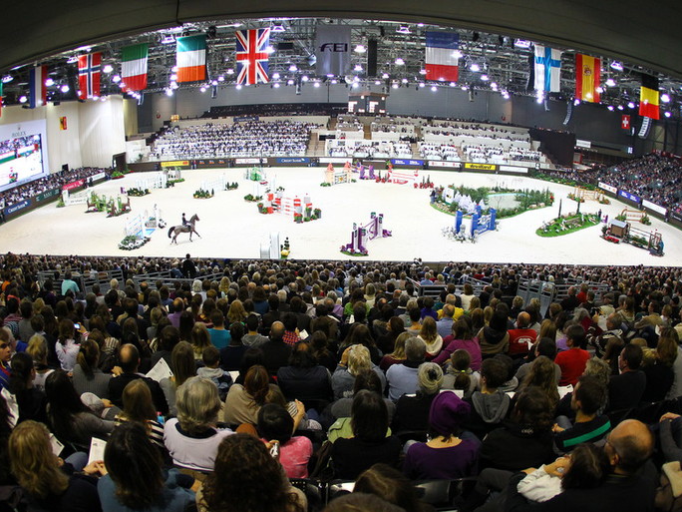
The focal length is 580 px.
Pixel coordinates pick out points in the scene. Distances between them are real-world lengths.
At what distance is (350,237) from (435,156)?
2508 cm

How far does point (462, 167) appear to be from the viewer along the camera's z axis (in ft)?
156

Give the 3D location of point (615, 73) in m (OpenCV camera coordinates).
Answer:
(16.78, -11.14, 35.04)

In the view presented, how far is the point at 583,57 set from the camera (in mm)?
22294

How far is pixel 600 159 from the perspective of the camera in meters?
49.3

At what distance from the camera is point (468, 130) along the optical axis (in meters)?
55.5

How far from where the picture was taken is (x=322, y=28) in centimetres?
2138

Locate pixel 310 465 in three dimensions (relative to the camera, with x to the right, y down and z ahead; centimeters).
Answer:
(-23, 156, 429)

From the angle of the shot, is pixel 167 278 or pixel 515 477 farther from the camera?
pixel 167 278

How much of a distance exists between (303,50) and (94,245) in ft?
79.1

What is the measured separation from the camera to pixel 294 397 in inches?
214

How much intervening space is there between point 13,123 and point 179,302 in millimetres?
33720

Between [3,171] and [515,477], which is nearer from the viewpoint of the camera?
[515,477]

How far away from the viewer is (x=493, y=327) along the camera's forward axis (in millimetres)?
7271

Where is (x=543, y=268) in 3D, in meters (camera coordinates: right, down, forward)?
(6.65, 0.42, 18.81)

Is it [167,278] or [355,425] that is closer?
[355,425]

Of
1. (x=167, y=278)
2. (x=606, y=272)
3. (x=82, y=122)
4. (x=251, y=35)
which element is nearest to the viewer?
(x=167, y=278)

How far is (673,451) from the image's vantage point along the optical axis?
3643 millimetres

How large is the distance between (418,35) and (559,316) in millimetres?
32259

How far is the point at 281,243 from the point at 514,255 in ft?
33.4

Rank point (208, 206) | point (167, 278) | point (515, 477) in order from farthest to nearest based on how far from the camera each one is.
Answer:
point (208, 206) → point (167, 278) → point (515, 477)

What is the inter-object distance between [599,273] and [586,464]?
16.7 metres

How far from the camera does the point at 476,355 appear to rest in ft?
21.4
